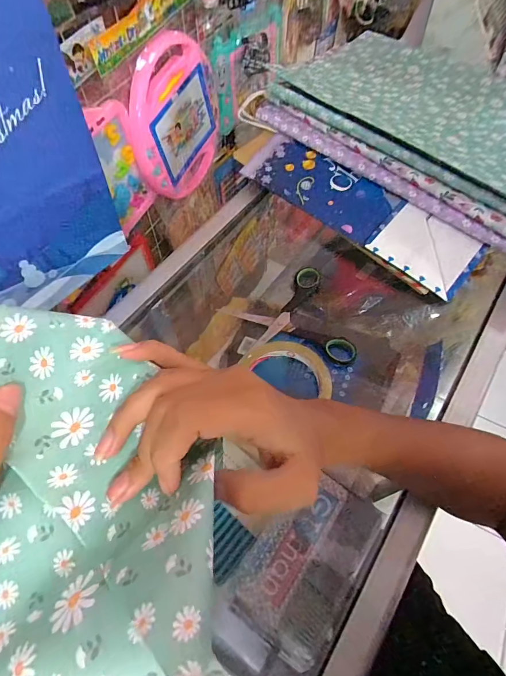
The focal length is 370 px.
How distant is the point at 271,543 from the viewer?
16.50 inches

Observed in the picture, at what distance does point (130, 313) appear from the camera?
421 millimetres

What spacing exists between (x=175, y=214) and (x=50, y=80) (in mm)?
495

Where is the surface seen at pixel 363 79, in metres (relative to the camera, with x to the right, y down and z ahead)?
(0.177, -0.411, 0.586)

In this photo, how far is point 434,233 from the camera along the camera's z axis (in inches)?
17.72

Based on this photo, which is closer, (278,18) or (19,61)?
(19,61)

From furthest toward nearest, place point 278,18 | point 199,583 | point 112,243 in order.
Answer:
point 278,18
point 112,243
point 199,583

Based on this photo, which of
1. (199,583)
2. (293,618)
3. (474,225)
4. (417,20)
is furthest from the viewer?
(417,20)

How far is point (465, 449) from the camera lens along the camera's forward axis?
301 mm

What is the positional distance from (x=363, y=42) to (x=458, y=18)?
14.9cm

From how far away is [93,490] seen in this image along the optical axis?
180mm

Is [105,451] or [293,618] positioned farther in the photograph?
[293,618]

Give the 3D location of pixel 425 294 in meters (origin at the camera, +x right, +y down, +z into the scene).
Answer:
(0.202, -0.051, 0.428)

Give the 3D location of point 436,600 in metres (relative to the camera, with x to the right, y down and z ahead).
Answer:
(0.299, 0.426, 0.593)

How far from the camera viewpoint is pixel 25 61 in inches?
12.76

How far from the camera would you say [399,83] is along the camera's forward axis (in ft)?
1.91

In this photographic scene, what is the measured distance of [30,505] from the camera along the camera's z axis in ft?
0.57

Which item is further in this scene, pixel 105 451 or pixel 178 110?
pixel 178 110

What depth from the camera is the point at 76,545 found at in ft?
0.55

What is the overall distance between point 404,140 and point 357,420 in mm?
387

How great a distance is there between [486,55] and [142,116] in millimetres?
576

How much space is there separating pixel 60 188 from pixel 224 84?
59.9 centimetres

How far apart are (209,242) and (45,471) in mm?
365
